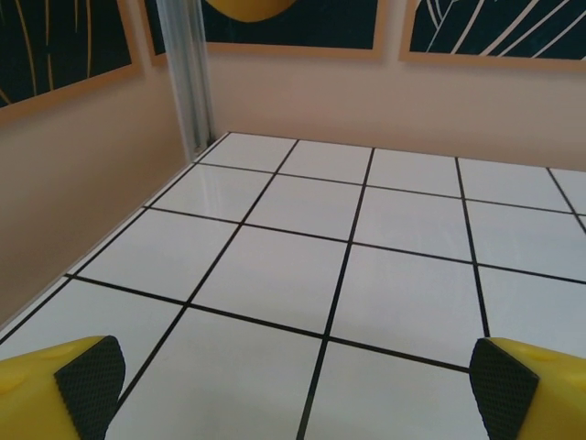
distance from camera to the spot at pixel [417, 192] (centimeters):
37.8
depth order the spot at pixel [495, 404] vs the spot at pixel [219, 190] - farther:
spot at pixel [219, 190]
the spot at pixel [480, 108] depth value (centimeters):
41.9
distance the spot at pixel [480, 108] to the spot at pixel [219, 190] (centimeters):
31.5
distance camera to the spot at pixel [131, 207] (centimeters):
42.7
